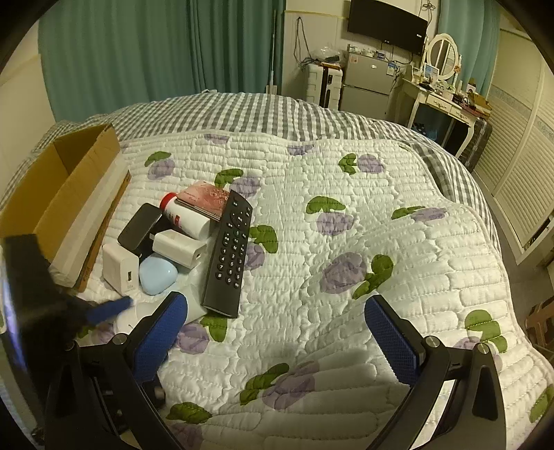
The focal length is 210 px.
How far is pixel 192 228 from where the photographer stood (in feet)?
0.796

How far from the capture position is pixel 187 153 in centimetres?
30.7

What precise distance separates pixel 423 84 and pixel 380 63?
1.367 ft

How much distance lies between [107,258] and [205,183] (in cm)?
17.0

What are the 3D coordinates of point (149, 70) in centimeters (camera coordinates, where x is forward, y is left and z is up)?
(103.4, 95.5, 121.7)

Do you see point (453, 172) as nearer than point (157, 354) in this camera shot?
No

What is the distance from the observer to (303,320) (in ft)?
0.567

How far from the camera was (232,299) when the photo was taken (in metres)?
0.196

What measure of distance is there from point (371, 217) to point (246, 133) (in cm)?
23.0

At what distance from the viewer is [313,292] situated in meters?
0.191

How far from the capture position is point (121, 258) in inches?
7.43

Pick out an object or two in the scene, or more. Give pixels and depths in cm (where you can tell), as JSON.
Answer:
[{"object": "open cardboard box", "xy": [69, 194]}, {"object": "remote", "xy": [228, 252], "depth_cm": 21.6}, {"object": "flowered quilt", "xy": [346, 224], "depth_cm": 25.0}]

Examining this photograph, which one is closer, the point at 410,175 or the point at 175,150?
the point at 410,175

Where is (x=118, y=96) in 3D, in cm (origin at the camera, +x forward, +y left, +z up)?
(88.0, 102.4, 88.0)

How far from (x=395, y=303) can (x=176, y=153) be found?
1.169 feet

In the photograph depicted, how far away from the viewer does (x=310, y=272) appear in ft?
0.720

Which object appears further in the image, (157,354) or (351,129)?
(351,129)

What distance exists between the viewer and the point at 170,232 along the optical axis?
0.229 meters
